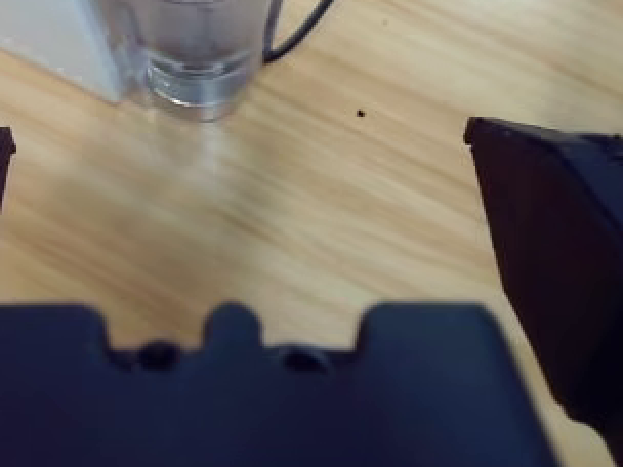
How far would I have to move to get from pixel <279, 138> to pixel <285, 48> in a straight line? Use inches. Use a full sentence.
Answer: The segment joining pixel <279, 138> and pixel <285, 48> has a length of 2.3 in.
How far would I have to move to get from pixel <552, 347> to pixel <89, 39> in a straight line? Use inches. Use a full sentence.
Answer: The segment joining pixel <552, 347> and pixel <89, 39> has a length of 9.5 in.
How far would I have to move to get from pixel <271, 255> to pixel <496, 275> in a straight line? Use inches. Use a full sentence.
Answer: The segment joining pixel <271, 255> and pixel <496, 275> has a length of 5.1 in.
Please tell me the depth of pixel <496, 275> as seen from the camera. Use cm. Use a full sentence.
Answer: Seen from the camera, pixel <496, 275> lies at a depth of 37.0 cm.
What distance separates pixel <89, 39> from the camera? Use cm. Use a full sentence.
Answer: From the lens, pixel <89, 39> is about 26.6 cm away.
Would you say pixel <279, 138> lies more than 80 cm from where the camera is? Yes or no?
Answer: no
